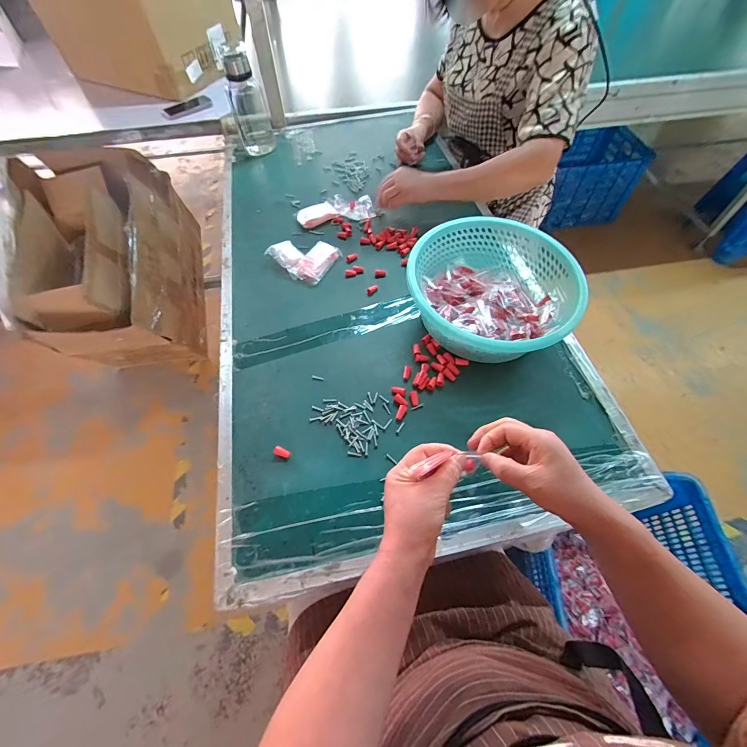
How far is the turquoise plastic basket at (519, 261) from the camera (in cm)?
60.8
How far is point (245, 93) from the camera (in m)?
0.88
